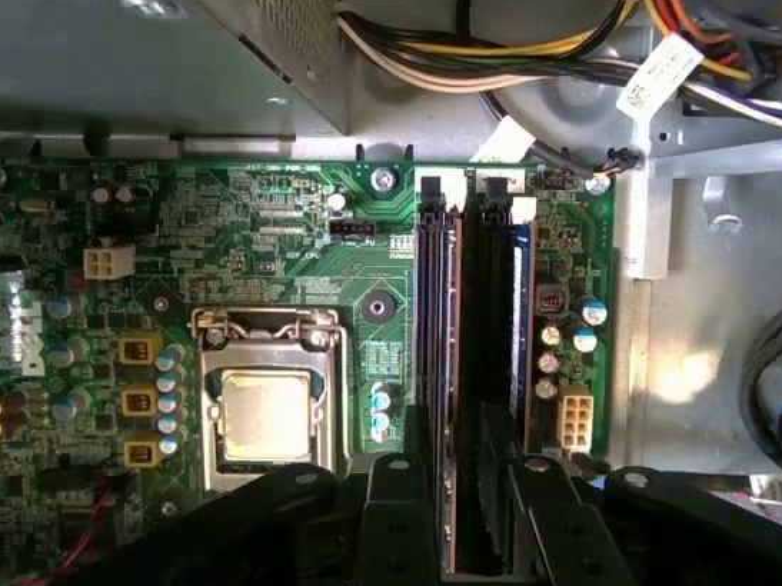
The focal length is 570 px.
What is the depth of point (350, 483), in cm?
10.7
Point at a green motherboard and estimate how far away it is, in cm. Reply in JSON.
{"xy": [116, 282], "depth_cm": 19.4}
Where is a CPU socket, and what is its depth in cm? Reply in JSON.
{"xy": [272, 362], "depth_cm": 19.3}
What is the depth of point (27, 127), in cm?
18.4
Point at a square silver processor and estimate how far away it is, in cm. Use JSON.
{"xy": [265, 425], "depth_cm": 19.5}
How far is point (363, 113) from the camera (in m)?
0.197
